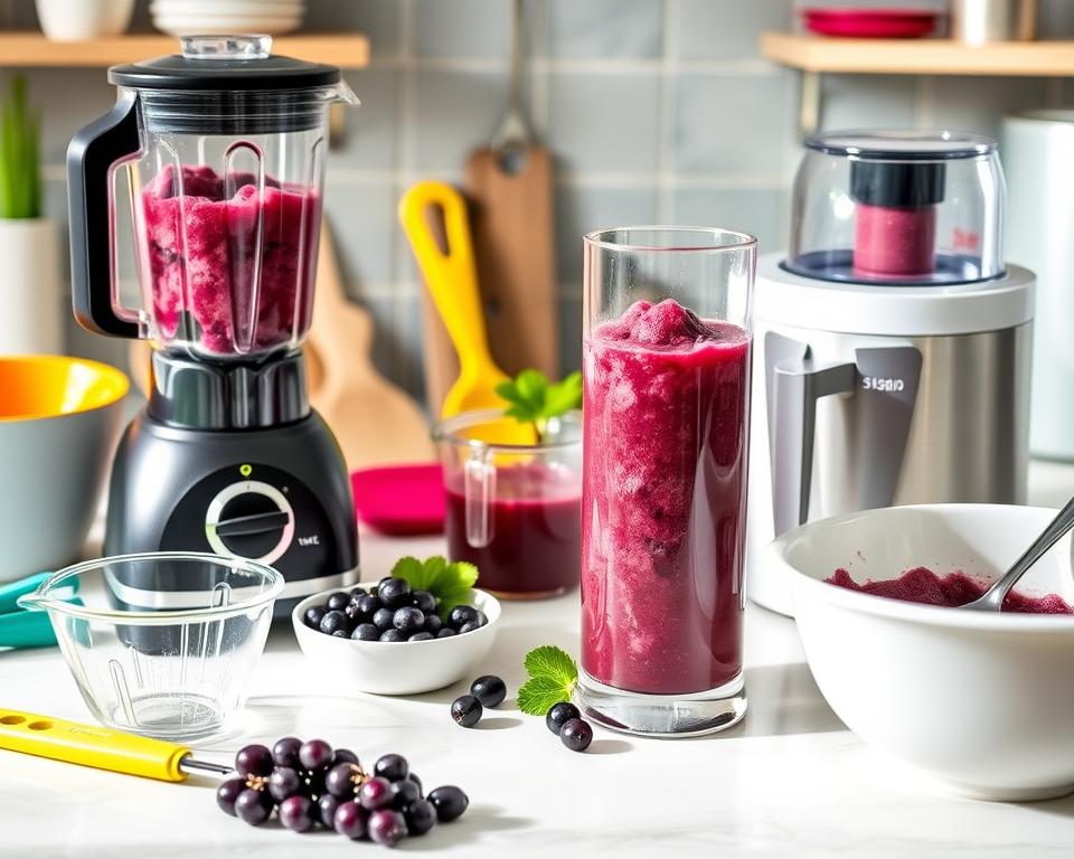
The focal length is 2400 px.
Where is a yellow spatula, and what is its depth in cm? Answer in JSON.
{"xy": [458, 302], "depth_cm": 174.0}
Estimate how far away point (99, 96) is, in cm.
174.3
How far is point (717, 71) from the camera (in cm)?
176.9
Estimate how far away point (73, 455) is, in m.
1.356
